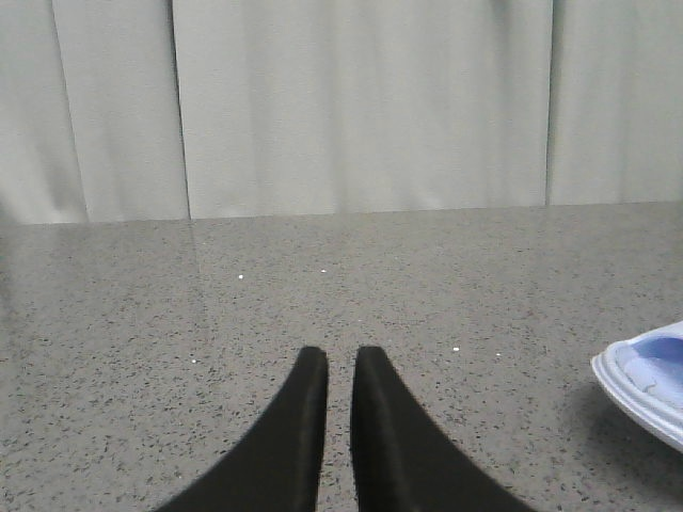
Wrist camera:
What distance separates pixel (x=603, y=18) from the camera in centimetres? about 59.5cm
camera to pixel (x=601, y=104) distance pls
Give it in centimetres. about 62.5cm
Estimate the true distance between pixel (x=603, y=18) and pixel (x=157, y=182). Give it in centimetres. about 54.5cm
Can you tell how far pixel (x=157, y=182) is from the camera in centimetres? about 62.8cm
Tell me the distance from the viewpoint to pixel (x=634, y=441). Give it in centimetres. about 25.3cm
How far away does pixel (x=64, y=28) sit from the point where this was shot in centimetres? about 56.2cm
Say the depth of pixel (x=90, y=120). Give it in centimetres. about 59.6cm
